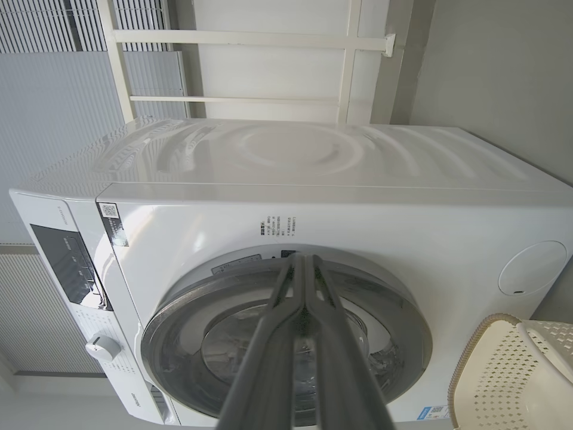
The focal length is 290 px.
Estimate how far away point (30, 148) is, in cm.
111.0
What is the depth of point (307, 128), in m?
0.601
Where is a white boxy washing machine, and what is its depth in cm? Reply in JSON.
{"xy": [169, 214], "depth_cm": 35.2}
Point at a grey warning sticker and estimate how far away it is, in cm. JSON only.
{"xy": [108, 209], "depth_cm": 34.8}
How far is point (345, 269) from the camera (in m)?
0.347
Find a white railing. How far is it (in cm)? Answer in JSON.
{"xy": [347, 42], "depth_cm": 91.0}
